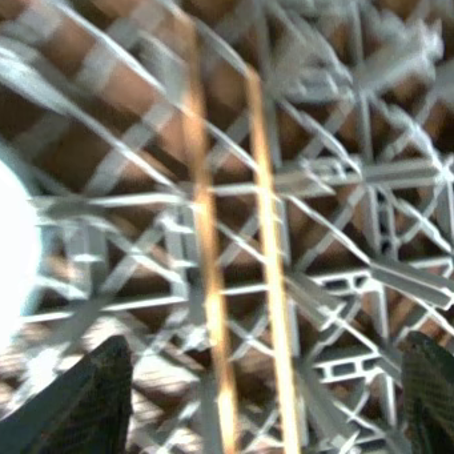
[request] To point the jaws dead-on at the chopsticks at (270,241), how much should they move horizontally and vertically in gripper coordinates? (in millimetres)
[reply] left: 1, then down: 44
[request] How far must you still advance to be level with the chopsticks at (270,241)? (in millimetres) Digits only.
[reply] 142
